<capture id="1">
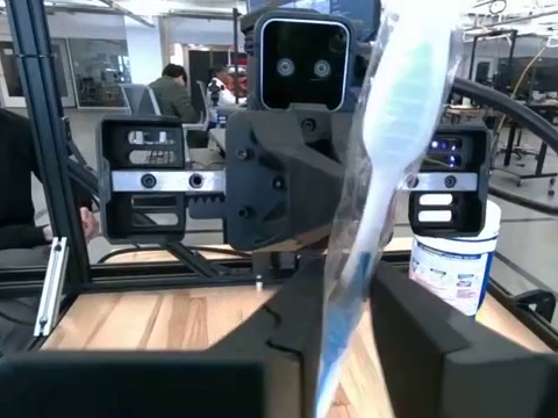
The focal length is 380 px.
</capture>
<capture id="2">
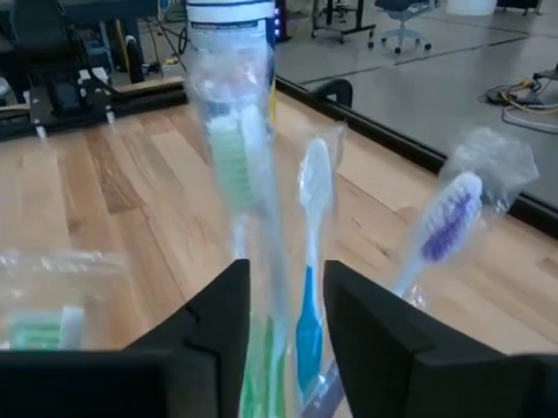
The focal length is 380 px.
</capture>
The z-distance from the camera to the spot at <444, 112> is 2996 mm.
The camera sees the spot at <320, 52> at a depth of 4488 mm.
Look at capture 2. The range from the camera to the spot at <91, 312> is 287 mm.
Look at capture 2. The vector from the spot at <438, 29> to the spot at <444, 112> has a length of 2863 mm.
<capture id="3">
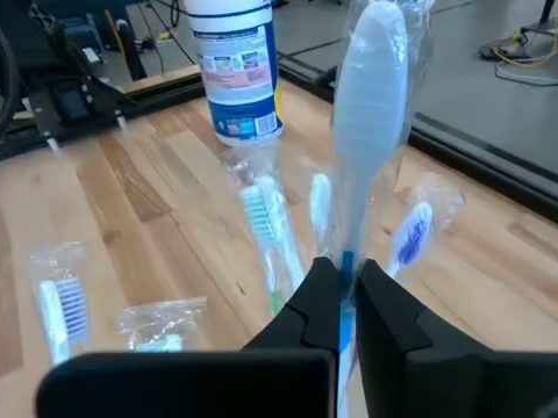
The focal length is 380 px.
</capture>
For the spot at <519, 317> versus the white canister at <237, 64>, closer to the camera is the spot at <519, 317>.
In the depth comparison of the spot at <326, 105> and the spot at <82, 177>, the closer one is the spot at <82, 177>.
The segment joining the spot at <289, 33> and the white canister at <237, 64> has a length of 3873 mm.
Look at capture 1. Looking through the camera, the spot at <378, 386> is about 466 mm away.
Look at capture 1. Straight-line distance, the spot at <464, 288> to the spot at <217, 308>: 383 mm.
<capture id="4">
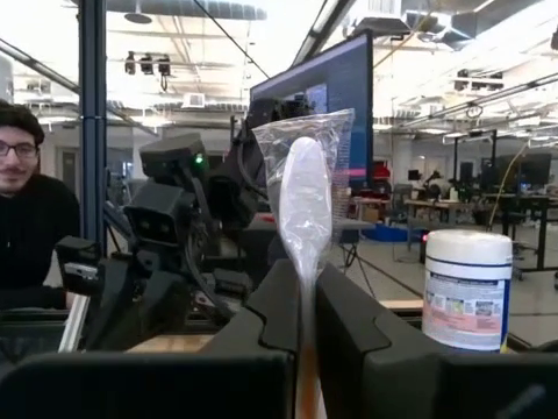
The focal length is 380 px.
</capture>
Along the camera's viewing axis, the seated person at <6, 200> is 1088 mm out.
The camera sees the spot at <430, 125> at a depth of 5601 mm.
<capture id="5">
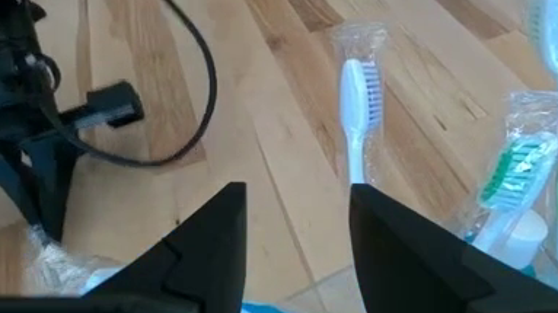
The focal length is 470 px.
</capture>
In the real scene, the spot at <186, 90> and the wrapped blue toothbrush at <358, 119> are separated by 269 mm, point to point.
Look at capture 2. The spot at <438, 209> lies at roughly 123 mm from the camera.
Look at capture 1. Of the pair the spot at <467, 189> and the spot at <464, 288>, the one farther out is the spot at <464, 288>.
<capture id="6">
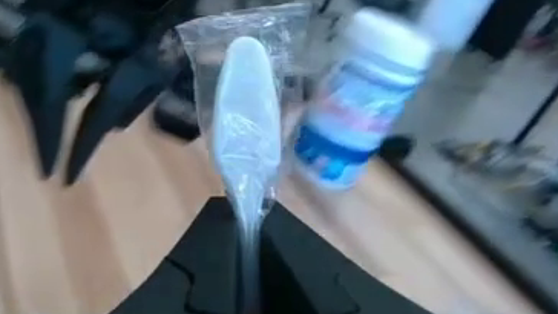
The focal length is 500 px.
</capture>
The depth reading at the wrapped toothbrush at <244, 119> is 104 mm.
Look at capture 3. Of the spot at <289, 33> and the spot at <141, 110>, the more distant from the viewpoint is the spot at <289, 33>.
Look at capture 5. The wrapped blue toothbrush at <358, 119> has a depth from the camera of 200 mm.
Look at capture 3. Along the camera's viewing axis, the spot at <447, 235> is 384 mm out.
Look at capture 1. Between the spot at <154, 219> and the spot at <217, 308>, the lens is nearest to the spot at <154, 219>.
